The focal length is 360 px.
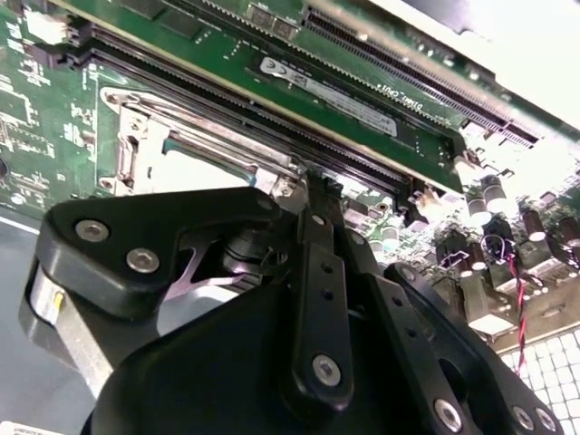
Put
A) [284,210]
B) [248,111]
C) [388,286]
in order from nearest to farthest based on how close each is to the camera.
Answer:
[388,286] → [284,210] → [248,111]

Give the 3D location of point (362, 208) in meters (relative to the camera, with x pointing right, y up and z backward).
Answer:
(0.034, 0.003, -0.165)

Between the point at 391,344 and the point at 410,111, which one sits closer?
the point at 391,344

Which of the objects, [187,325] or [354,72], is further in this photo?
[354,72]

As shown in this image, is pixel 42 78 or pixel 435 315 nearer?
pixel 435 315

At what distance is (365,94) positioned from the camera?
0.122 meters

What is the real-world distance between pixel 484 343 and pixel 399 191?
7.1cm

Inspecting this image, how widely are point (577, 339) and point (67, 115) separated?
0.778ft

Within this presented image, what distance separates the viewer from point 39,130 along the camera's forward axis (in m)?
0.168

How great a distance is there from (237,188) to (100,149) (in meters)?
0.098

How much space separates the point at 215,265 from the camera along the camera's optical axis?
10.6 cm

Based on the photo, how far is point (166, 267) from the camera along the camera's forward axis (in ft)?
0.238

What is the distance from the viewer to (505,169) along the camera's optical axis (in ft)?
0.464

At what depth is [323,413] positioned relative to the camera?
0.190ft

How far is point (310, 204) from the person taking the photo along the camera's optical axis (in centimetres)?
12.5

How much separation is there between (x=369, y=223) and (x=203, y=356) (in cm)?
12.7

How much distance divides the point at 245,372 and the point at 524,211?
14.6cm

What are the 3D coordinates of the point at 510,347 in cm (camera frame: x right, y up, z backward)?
(10.6, -6.3, -17.0)

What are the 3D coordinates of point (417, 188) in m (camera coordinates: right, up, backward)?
(0.050, 0.010, -0.139)

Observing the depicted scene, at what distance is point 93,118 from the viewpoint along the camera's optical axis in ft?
0.515

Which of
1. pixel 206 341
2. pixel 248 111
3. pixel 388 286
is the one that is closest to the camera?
pixel 206 341

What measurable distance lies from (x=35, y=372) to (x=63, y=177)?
101 mm

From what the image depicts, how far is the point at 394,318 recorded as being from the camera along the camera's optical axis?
84 mm
